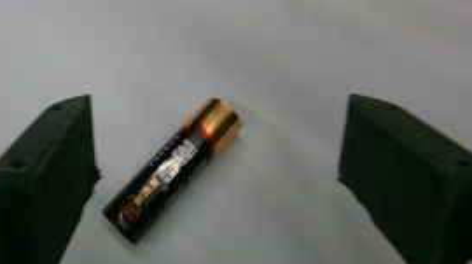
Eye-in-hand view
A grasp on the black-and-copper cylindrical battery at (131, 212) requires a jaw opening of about 1.3cm.
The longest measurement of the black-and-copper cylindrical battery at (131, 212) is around 4.9cm.
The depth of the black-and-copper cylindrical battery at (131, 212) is 10.9cm.
